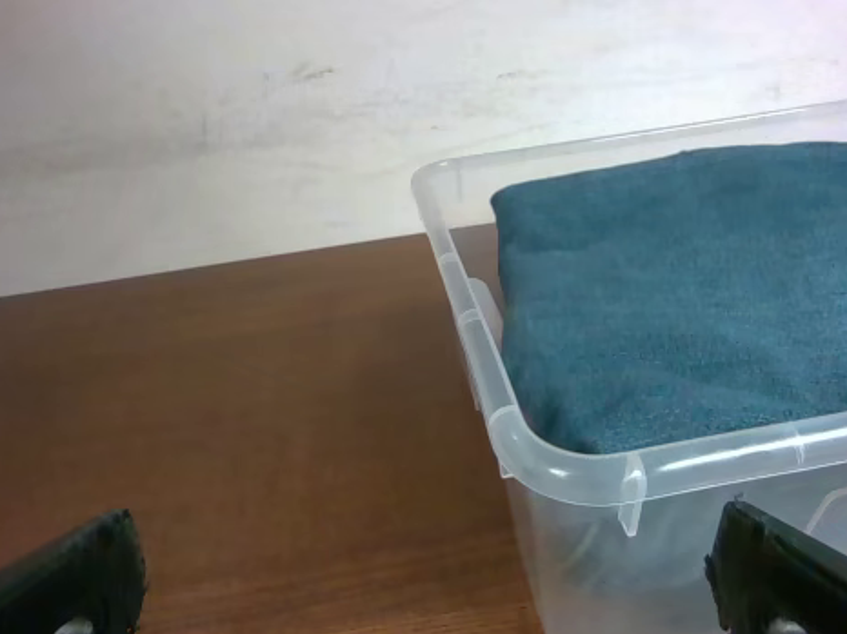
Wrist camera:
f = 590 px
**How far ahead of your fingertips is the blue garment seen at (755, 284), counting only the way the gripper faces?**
16.1 cm

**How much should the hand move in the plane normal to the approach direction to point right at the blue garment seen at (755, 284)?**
right 13.7 cm; down 2.0 cm

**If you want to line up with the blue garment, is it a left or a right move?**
right

